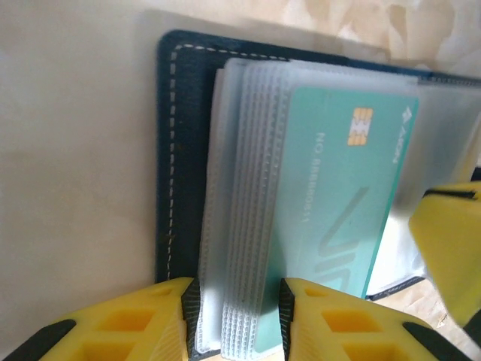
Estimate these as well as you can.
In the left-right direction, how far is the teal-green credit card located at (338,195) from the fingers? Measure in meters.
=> Right: 0.031 m
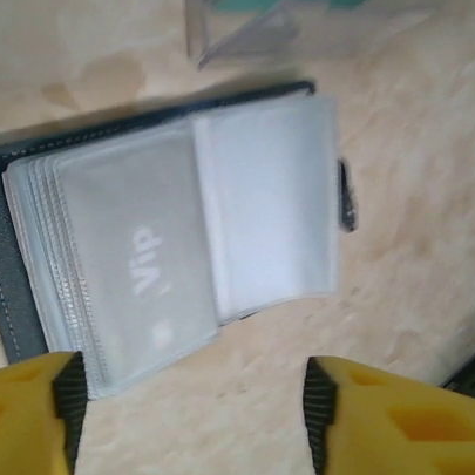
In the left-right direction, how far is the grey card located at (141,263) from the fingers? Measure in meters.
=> Left: 0.020 m
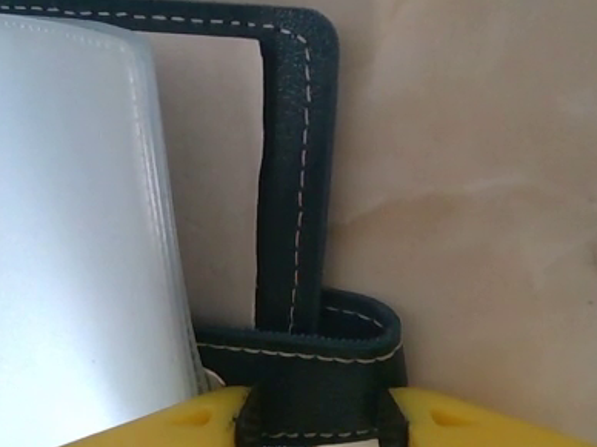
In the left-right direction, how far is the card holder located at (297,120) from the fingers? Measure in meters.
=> Left: 0.004 m
